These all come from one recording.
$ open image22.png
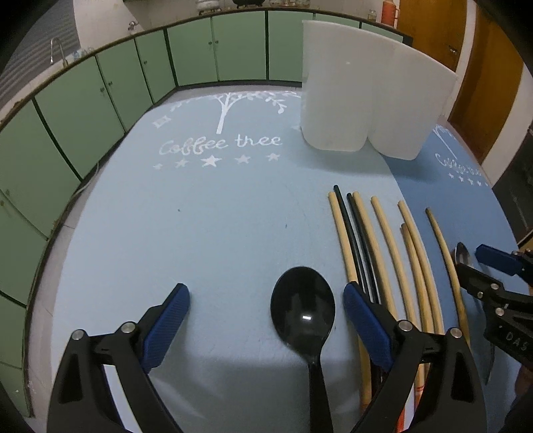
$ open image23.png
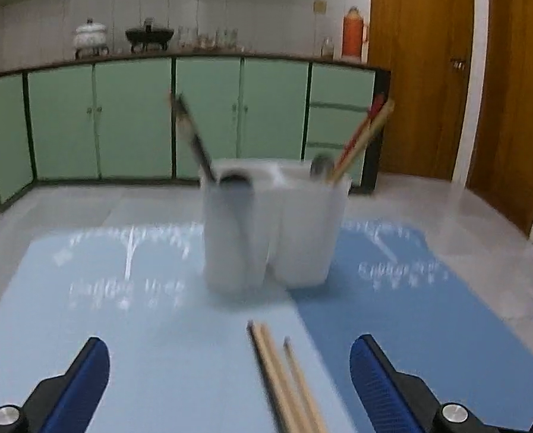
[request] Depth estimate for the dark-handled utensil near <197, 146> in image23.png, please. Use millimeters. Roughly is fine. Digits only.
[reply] 299
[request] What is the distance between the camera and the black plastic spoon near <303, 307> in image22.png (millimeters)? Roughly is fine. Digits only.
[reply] 95
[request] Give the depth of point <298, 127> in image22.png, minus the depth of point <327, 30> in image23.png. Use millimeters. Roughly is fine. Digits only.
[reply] -2062
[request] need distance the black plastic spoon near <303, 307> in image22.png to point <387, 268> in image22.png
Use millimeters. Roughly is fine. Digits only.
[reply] 70
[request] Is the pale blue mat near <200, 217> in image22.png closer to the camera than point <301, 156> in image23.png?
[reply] Yes
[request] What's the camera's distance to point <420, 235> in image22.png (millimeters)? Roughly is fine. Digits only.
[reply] 134
